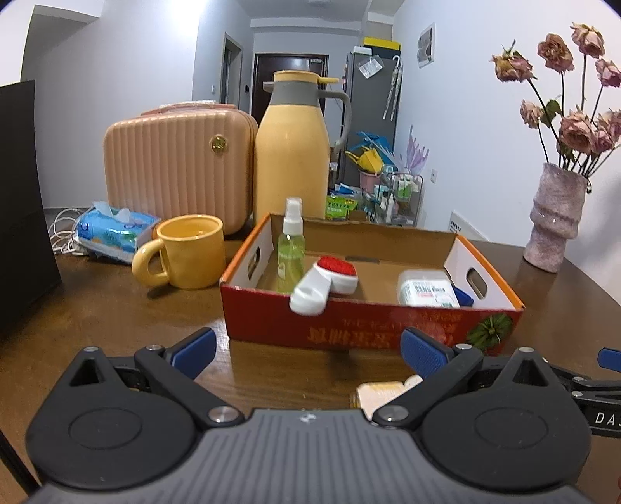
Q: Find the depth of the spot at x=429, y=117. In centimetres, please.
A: I'd estimate 181.3 cm.
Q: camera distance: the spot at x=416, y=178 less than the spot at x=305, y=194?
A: No
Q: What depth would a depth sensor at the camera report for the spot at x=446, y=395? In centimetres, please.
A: The spot at x=446, y=395 sits about 6.5 cm away.
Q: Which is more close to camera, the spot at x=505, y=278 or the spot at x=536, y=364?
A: It's the spot at x=536, y=364.
